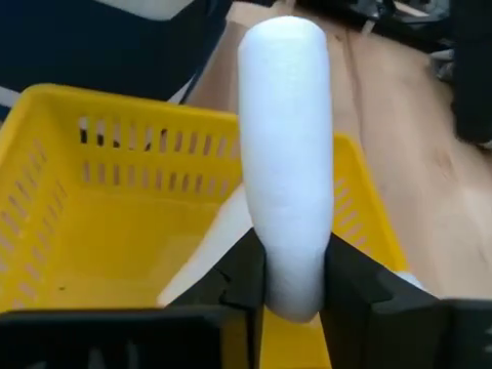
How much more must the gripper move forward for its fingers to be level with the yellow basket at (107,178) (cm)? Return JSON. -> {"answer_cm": 6.2}
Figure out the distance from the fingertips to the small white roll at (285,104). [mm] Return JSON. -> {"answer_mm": 48}
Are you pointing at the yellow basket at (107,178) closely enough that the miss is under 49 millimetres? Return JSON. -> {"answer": false}
